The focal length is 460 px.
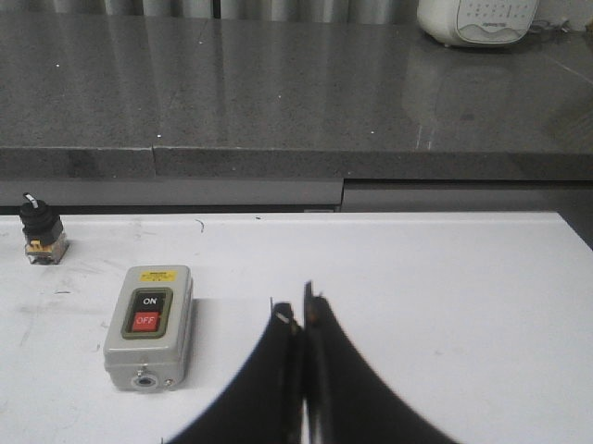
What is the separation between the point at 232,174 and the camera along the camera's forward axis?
0.537 m

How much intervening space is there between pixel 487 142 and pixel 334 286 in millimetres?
268

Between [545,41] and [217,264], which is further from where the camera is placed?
[545,41]

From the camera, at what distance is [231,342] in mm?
415

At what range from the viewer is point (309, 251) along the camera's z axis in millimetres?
525

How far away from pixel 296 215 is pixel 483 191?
0.809ft

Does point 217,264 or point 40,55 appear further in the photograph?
point 40,55

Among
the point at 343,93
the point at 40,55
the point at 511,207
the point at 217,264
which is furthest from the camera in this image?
the point at 40,55

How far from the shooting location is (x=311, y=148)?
53.0cm

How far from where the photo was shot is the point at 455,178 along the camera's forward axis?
1.840ft

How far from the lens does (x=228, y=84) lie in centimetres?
69.1

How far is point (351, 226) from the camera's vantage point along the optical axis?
1.864 feet

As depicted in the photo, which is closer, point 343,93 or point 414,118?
point 414,118

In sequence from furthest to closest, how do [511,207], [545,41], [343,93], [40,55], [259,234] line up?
[545,41]
[40,55]
[343,93]
[511,207]
[259,234]

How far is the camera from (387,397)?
0.237 feet

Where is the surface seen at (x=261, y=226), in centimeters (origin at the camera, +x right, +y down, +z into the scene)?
(-3.9, 1.8, 55.9)

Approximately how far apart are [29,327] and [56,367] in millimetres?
58

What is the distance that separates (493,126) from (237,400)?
2.020 feet

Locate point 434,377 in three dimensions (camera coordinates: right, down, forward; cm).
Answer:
(12.0, 14.3, 39.3)

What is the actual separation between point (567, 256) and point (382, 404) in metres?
0.562

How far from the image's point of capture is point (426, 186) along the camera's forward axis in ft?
1.938

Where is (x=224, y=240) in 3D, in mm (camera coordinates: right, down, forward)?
(-81, 35, 532)

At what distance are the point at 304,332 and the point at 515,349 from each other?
1.309 ft
